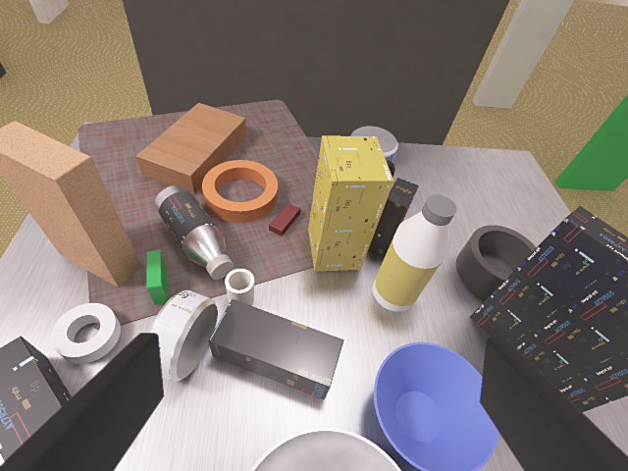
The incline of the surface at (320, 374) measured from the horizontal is 0 deg.
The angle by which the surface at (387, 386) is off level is 57 deg.
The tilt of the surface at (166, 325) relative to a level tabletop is 15 deg.
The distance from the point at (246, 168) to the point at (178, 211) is 14.5 cm.
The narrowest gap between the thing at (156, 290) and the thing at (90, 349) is 4.0 cm.
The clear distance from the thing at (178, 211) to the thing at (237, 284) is 1.7 cm.
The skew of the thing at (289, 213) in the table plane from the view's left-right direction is 61 deg.
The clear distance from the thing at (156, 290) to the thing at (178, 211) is 2.4 cm.
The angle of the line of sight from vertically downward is 40 deg.
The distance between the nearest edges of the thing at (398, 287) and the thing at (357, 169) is 2.3 cm.
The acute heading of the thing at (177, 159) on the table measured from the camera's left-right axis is 69 deg.
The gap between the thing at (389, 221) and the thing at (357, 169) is 1.8 cm.
